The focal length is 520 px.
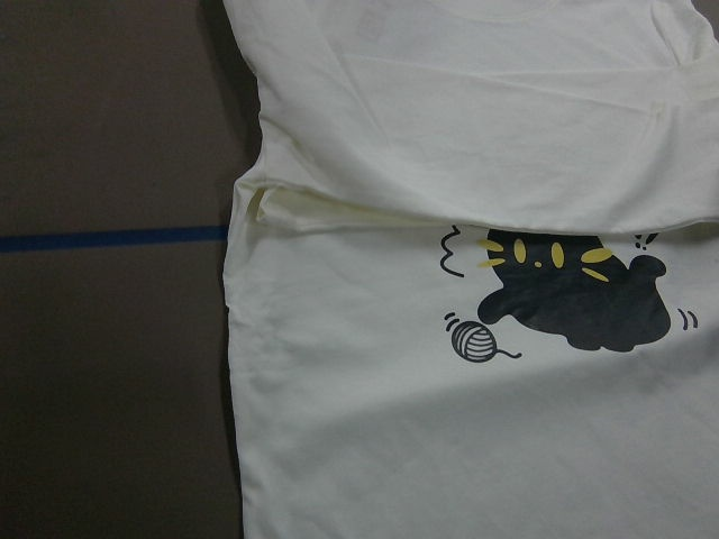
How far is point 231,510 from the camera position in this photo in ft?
0.937

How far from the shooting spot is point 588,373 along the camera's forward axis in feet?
1.182

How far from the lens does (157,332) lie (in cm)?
30.5

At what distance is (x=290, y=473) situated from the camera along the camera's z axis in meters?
0.297

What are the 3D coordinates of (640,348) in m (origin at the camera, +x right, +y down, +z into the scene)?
(0.203, 0.055, 0.376)

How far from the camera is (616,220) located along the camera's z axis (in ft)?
1.343

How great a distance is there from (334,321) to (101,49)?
243 millimetres

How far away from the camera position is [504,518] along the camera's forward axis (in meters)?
0.317

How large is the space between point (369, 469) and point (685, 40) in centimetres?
50.4

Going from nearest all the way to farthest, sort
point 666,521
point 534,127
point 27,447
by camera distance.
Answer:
point 27,447
point 666,521
point 534,127

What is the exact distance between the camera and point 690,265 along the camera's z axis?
0.414m

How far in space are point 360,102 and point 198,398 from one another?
0.739 ft

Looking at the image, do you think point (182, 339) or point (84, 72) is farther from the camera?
point (84, 72)

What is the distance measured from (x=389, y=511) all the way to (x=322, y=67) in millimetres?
285

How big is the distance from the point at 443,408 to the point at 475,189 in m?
0.163

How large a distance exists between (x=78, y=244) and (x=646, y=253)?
404 millimetres

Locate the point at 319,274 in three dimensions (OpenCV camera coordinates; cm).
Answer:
(-2.6, 0.1, 33.9)

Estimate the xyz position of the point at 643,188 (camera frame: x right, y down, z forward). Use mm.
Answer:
(233, -69, 429)

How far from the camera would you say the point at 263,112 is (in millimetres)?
348

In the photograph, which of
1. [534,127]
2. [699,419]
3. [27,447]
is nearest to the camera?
[27,447]

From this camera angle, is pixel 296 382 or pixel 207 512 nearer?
pixel 207 512

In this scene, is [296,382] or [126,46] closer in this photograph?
[296,382]

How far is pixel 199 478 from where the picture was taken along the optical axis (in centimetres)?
28.6
